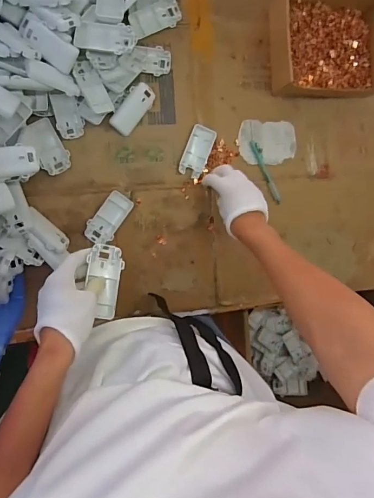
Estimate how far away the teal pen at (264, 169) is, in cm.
74.3
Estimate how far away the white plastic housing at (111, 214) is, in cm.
69.1
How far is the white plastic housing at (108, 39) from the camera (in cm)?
62.6
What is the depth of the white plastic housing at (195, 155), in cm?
71.0
